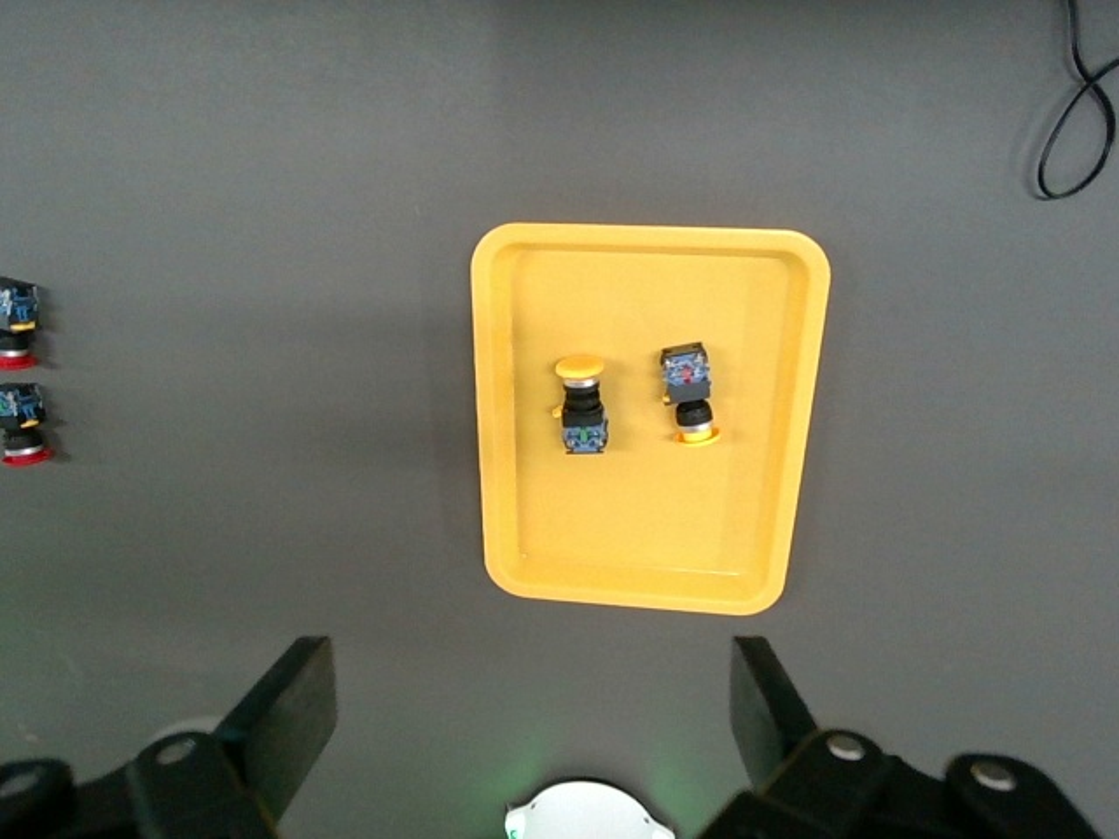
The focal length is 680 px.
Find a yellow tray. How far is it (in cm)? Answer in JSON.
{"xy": [654, 523], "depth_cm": 61.0}
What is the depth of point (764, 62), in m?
0.466
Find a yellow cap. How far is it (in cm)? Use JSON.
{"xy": [577, 367], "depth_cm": 53.7}
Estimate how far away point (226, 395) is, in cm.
62.2
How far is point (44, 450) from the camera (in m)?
0.663
